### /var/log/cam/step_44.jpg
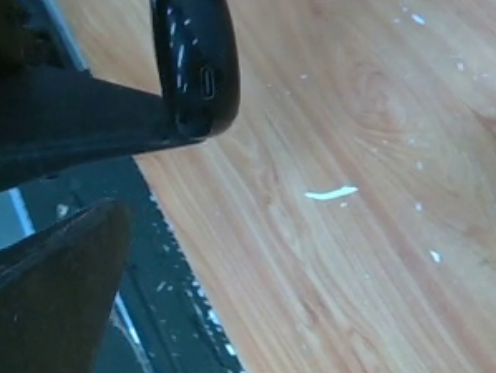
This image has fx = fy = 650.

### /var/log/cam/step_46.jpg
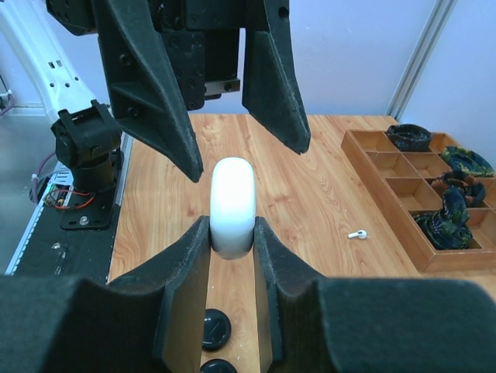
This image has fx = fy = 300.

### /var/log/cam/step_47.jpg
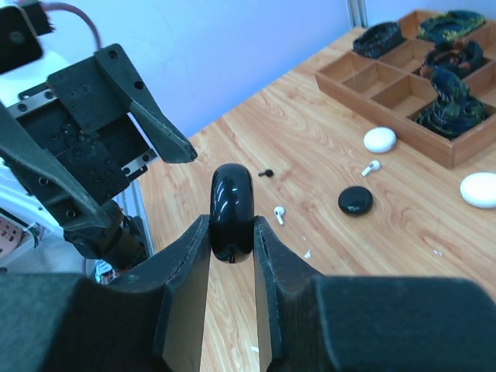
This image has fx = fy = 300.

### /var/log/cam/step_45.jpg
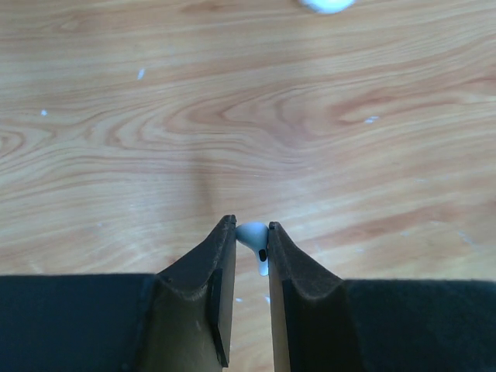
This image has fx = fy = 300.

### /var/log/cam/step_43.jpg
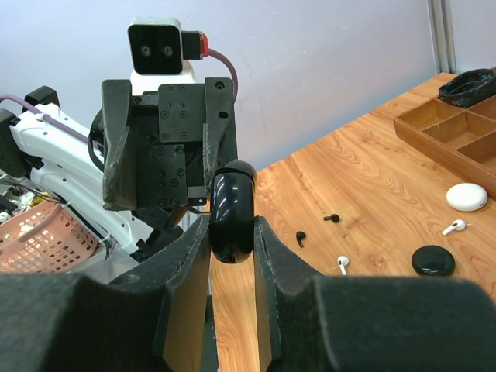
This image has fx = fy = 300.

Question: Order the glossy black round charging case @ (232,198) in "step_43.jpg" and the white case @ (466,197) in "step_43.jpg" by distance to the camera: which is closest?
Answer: The glossy black round charging case sits closer.

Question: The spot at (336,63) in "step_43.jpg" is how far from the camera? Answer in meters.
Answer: The spot at (336,63) in "step_43.jpg" sits about 0.738 meters away.

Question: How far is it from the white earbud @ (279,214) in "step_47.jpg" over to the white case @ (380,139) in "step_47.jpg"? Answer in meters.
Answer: I'd say 0.205 meters.

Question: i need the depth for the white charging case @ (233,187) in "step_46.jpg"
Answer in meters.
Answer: 0.129 meters, roughly.

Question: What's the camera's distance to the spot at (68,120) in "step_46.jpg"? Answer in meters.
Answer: Roughly 0.406 meters from the viewpoint.

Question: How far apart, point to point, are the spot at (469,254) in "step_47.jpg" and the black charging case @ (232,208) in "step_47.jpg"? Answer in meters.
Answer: Roughly 0.347 meters.

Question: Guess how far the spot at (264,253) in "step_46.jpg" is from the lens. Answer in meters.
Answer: Somewhere near 0.097 meters.

